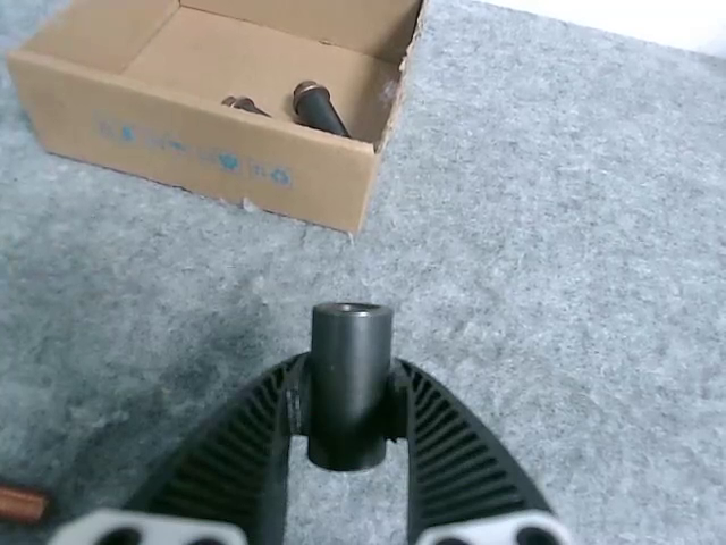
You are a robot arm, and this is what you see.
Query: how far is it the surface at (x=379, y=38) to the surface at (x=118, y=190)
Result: 6.9 inches
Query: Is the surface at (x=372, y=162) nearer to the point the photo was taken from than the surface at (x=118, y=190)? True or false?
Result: true
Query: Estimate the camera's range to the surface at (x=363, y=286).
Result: 8.6 inches
